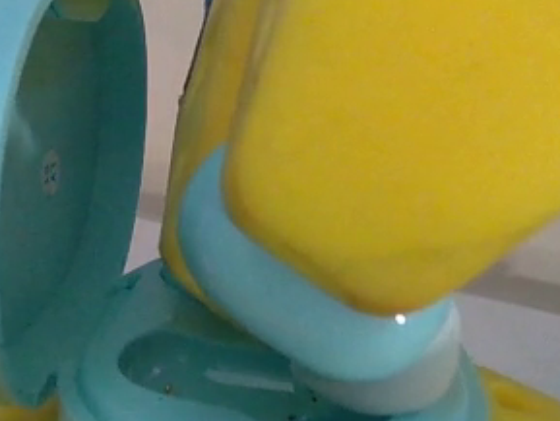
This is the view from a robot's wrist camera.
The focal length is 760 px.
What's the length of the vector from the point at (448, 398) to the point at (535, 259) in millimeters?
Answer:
659
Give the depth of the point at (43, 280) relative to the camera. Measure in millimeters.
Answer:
79
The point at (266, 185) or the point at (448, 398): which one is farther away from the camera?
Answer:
point at (448, 398)
